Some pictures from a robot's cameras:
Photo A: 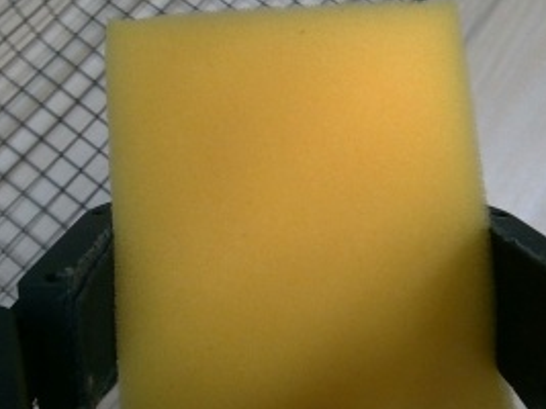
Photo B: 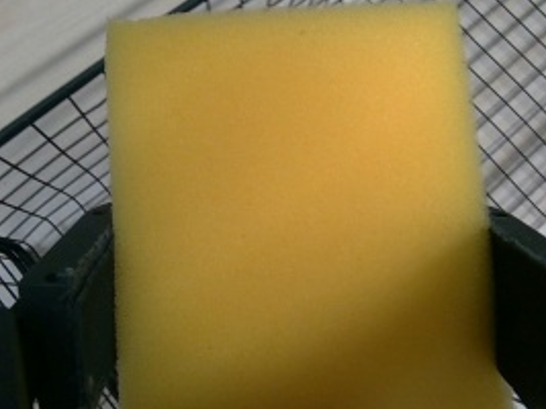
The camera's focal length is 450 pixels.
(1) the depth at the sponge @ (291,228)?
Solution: 7.2cm.
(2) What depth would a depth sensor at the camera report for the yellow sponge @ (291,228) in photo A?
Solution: 7.2cm.
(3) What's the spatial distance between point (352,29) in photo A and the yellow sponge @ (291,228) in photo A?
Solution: 3.5cm.
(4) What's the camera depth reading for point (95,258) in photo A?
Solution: 6.9cm.
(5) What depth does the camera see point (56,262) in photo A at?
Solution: 6.7cm.
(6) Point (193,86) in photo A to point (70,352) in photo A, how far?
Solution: 4.4cm.
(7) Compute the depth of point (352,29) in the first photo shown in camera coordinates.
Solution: 7.4cm.
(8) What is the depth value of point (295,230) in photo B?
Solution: 7.2cm.
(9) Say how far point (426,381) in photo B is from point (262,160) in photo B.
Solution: 4.4cm.
